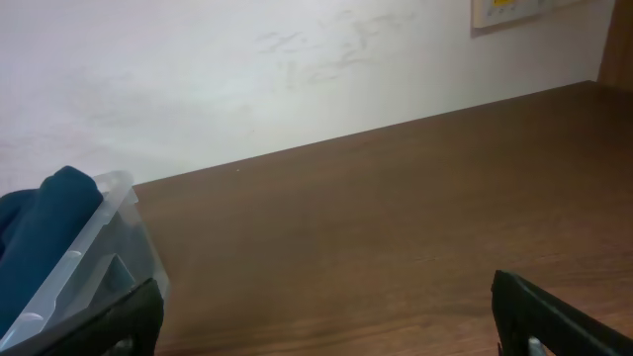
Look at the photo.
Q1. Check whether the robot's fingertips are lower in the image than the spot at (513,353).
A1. no

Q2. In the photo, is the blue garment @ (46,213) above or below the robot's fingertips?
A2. above

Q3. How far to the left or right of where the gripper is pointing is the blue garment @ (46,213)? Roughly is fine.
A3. 7 inches left

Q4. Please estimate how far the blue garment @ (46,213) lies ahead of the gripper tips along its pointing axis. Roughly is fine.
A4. around 5 inches

